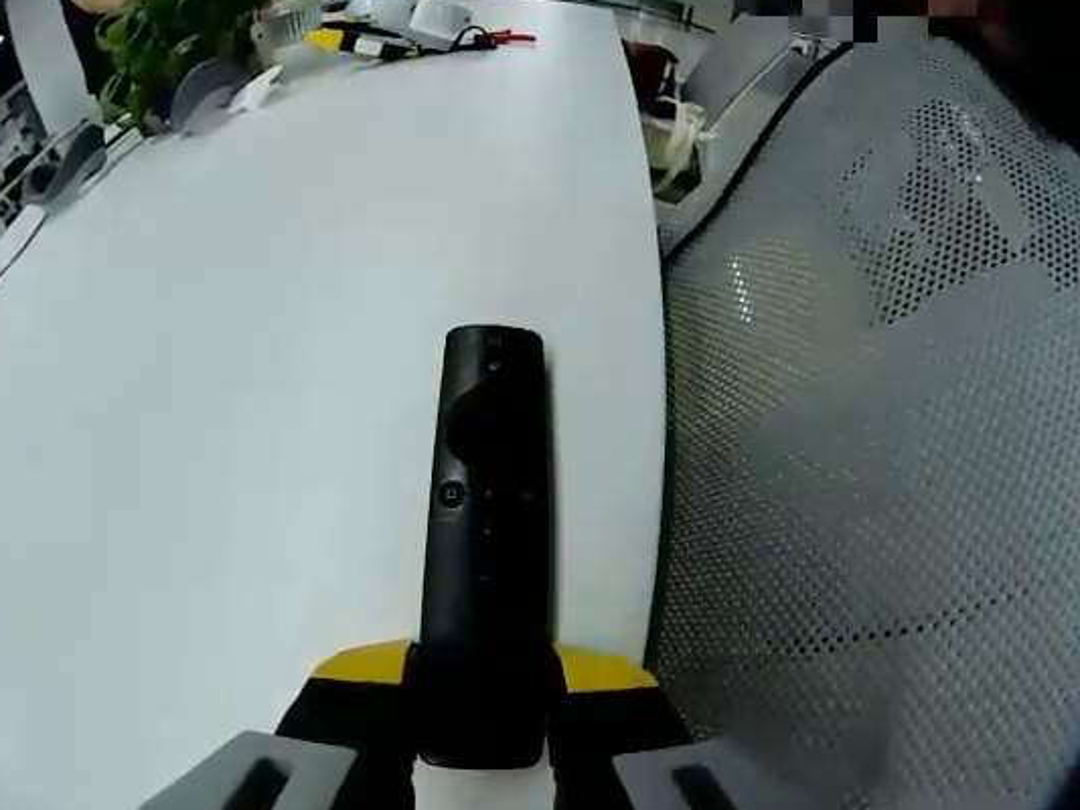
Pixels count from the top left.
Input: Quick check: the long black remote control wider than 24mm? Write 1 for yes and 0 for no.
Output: 1
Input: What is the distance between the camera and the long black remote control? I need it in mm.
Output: 99
